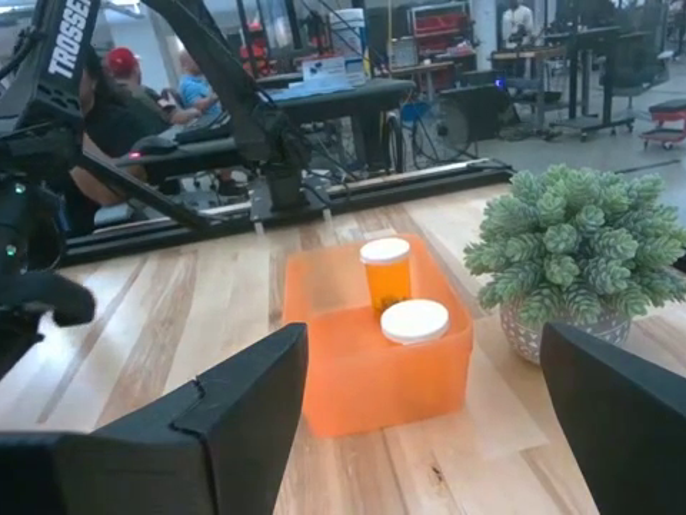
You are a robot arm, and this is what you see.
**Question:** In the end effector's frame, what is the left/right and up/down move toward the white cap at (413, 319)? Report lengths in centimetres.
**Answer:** To center the white cap at (413, 319) on the tool axis, the gripper moves 1.2 cm to the right and 9.9 cm down.

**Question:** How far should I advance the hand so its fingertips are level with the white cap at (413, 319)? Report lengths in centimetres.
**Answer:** In the gripper's forward direction, the gap from the tips to the white cap at (413, 319) measures 19.7 cm.

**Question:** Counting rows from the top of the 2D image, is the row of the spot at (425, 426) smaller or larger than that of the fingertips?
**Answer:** The row number is larger for the spot at (425, 426).

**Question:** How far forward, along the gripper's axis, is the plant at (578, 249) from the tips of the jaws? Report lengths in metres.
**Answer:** Ignoring sideways offset, the plant at (578, 249) is ahead of the fingertips along the gripper's pointing direction by 0.187 m.

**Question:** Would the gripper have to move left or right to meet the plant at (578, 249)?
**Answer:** Relative to my fingers, the plant at (578, 249) is on my right.

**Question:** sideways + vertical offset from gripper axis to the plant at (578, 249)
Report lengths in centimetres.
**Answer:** To line the gripper up with the plant at (578, 249) in its own frame, it should move 11.6 cm to the right and 4.3 cm down.

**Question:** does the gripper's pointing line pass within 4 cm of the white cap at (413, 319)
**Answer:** no

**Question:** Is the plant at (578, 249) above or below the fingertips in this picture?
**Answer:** The plant at (578, 249) appears above the fingertips in the picture.

